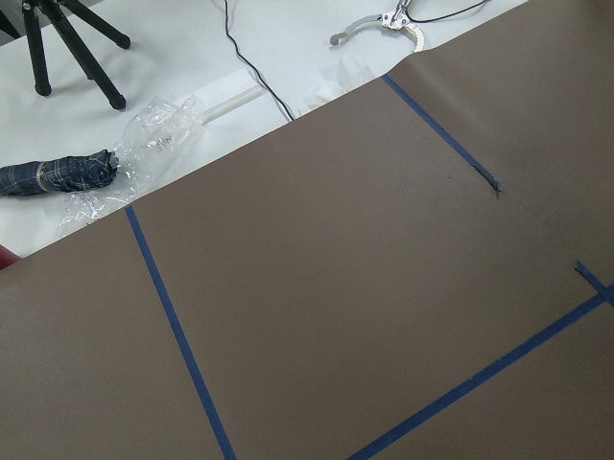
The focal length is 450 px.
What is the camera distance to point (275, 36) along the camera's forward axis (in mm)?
885

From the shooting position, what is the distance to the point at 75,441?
0.45 m

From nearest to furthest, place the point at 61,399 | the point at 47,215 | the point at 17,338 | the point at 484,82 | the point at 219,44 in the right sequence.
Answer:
the point at 61,399 → the point at 17,338 → the point at 484,82 → the point at 47,215 → the point at 219,44

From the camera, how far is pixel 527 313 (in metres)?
0.45

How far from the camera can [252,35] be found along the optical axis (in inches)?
35.21

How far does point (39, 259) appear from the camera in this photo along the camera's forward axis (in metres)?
0.56

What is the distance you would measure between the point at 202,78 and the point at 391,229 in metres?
0.53

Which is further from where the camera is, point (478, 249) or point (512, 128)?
point (512, 128)

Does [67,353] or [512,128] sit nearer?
[67,353]

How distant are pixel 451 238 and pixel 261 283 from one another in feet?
0.73

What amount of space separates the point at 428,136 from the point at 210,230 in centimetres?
30.5

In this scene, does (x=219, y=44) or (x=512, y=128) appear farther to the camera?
(x=219, y=44)

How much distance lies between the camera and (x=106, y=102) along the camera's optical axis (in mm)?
850

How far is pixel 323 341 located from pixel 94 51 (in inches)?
32.45

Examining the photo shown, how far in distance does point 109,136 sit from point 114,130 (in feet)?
0.05

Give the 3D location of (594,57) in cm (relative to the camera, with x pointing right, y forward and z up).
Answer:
(39.7, 61.4, 24.4)

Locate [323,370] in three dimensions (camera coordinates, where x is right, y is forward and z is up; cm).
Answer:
(1.6, 45.1, -13.9)

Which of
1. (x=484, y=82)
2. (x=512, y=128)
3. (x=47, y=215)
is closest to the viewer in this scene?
(x=512, y=128)

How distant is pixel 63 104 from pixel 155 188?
0.32 metres

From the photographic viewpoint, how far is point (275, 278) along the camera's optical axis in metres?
0.51

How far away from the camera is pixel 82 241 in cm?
56.8

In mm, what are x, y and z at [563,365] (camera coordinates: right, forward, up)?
(245, 425, -127)

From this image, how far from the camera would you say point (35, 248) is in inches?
27.32
